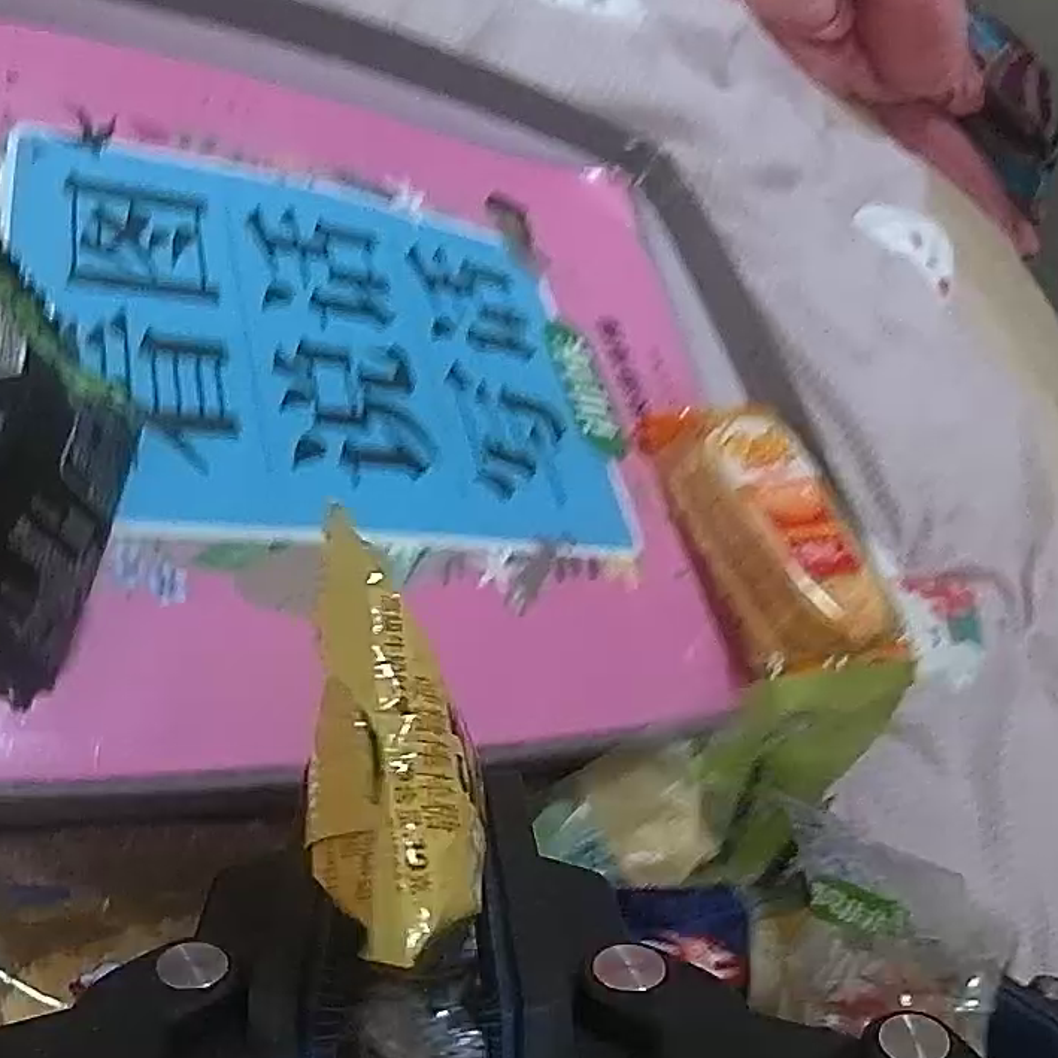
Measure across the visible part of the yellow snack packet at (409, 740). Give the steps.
True span ≈ 1.7 cm
Endpoints: (313, 737), (467, 743)
Apparent span = sqrt((467 - 313)^2 + (743 - 737)^2) = 154 px
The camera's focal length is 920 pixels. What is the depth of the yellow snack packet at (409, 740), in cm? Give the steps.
Distance = focal length * true span / apparent span = 920 * 1.7 / 154 = 10.2 cm
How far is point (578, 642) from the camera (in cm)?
21.7
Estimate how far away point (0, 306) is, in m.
0.142
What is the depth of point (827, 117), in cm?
64.4
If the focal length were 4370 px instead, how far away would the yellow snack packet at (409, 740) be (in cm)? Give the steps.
Distance = focal length * true span / apparent span = 4370 * 1.7 / 154 = 48.2 cm
